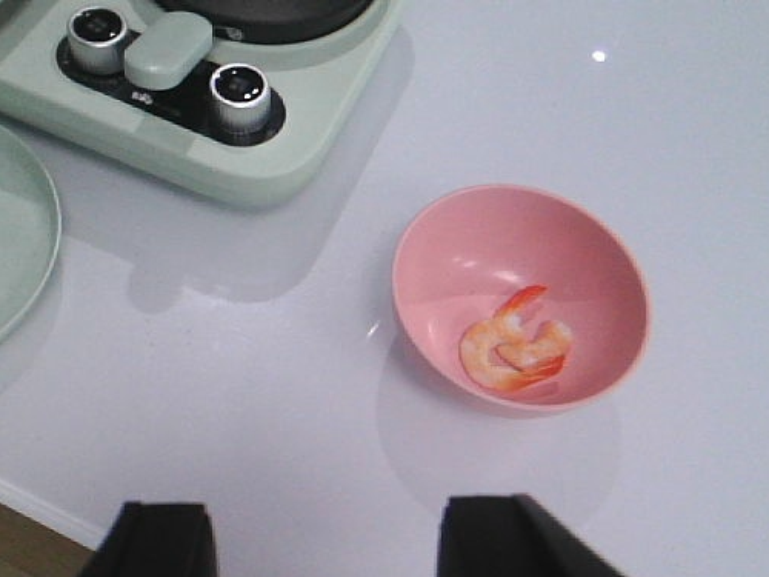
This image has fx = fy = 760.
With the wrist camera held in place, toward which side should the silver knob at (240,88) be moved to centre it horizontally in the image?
right
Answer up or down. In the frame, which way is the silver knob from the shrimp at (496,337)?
up
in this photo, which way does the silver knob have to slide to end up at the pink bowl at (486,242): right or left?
right
